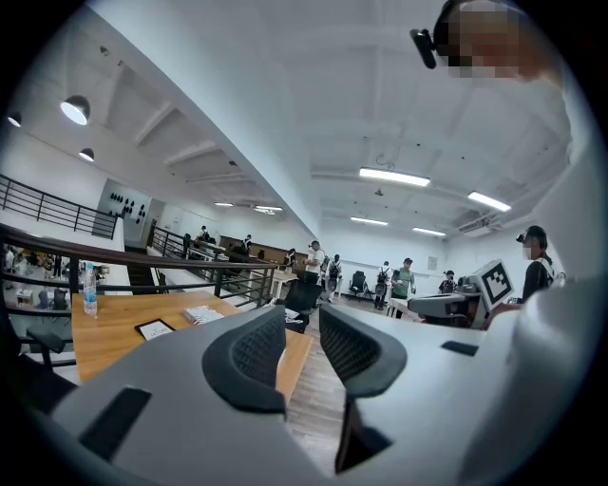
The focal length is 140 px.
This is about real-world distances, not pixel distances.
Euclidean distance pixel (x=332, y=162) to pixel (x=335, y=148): 50 centimeters
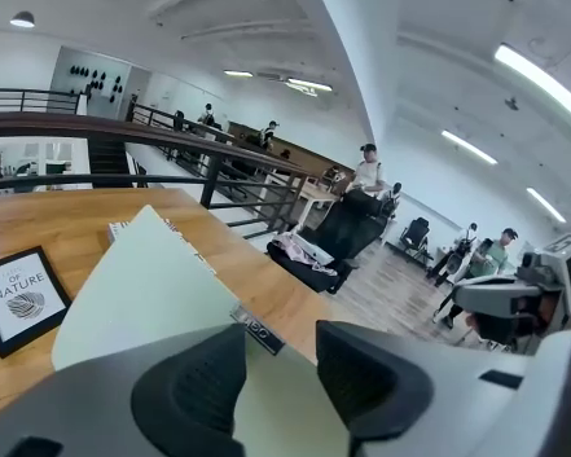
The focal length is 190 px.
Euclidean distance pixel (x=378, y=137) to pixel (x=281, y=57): 317 centimeters
